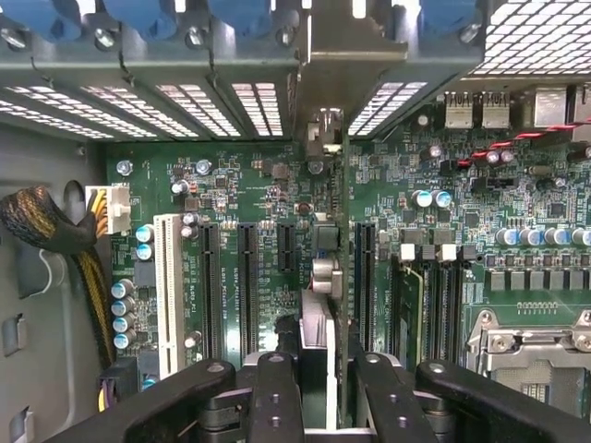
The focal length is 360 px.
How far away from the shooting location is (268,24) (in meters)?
0.076

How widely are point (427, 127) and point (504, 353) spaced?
0.128 m

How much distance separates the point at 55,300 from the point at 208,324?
0.237 ft

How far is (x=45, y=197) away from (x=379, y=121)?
129mm

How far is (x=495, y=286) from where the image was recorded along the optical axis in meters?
0.189

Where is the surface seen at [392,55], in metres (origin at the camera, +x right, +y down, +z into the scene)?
(0.022, -0.038, 0.080)

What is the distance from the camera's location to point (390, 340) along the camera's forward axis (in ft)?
0.647

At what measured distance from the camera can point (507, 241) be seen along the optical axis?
184mm

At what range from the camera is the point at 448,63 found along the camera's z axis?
0.271 ft

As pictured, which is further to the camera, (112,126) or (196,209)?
(196,209)

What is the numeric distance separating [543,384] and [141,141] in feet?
0.829

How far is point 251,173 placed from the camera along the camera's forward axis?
191mm

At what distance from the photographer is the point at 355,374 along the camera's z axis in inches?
4.25

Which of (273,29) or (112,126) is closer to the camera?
(273,29)

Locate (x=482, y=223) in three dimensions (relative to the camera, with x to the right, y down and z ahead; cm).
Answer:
(10.0, -0.1, 19.2)

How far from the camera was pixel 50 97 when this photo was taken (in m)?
0.106

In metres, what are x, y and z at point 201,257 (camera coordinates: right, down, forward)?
(-0.048, 0.017, 0.189)

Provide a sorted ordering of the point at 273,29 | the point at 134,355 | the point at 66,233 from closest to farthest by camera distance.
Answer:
the point at 273,29
the point at 66,233
the point at 134,355

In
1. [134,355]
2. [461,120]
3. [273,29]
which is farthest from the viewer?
[134,355]

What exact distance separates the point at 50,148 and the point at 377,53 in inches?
5.80

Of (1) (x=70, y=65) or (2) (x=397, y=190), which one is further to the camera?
(2) (x=397, y=190)

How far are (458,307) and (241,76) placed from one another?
164 millimetres

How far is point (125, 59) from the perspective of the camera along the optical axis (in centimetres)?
8.2
